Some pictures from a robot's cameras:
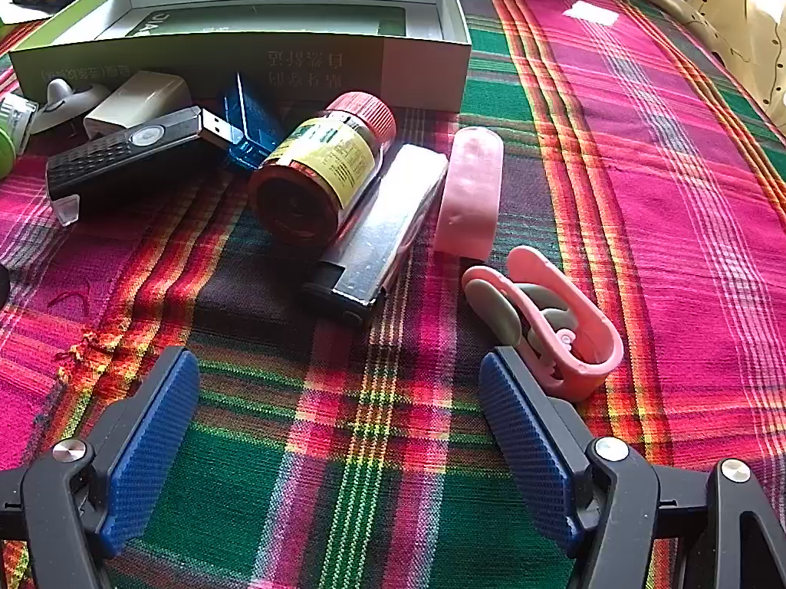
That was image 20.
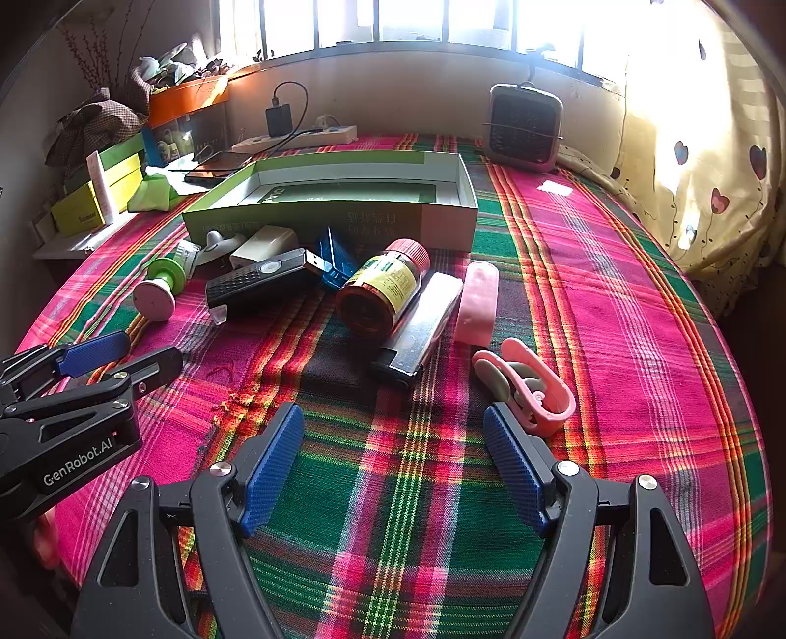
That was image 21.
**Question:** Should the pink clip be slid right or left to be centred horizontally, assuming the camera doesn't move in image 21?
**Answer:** left

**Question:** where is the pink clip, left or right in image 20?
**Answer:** right

